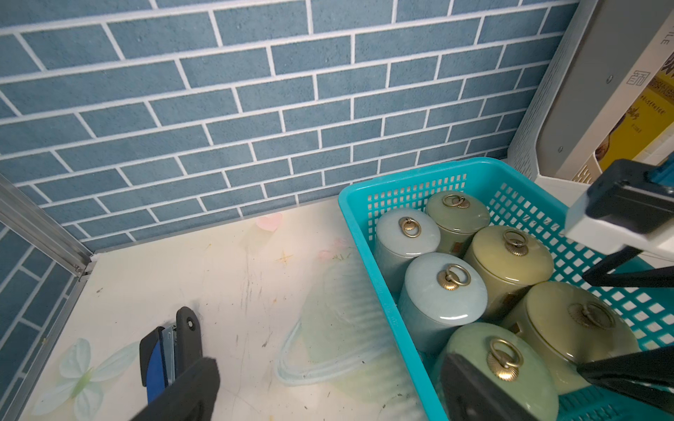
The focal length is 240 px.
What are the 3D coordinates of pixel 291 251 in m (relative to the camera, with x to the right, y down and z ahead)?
(-0.067, 0.042, 0.410)

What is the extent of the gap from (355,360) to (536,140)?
456 mm

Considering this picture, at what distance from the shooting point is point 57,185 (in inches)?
15.16

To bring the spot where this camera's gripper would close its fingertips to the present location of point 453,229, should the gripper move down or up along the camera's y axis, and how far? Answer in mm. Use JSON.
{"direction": "up", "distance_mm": 46}

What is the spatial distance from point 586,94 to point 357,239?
1.201 ft

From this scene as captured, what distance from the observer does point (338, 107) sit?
40.6 centimetres

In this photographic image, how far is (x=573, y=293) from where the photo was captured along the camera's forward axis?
8.85 inches

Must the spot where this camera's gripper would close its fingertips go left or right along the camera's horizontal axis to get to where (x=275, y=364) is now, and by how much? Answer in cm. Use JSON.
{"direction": "left", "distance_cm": 6.7}

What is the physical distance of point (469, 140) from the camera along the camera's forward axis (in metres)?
0.51

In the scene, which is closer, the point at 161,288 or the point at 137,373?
the point at 137,373

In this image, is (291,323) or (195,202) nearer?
(291,323)

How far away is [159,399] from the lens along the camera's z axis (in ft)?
0.23

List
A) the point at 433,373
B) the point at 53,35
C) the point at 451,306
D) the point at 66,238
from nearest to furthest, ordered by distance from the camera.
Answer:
the point at 451,306 < the point at 433,373 < the point at 53,35 < the point at 66,238

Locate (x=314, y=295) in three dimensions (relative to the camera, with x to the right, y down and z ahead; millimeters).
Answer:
(-23, 98, 353)

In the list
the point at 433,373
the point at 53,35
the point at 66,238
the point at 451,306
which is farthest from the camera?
the point at 66,238

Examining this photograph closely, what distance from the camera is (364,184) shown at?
1.135ft

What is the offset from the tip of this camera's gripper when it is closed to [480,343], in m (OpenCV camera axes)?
(0.129, 0.044, 0.106)

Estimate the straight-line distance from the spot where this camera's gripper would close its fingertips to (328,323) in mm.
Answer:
240

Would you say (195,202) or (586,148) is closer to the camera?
(586,148)

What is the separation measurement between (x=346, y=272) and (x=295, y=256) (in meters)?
0.09

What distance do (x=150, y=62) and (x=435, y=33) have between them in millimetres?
413

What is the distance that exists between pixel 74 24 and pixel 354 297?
18.45 inches

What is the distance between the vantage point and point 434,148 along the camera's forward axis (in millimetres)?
508

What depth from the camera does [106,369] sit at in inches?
12.06

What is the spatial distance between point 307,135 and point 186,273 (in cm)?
30.6

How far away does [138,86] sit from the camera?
32.7 cm

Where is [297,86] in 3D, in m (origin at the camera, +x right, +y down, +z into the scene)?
(-0.052, -0.205, 0.371)
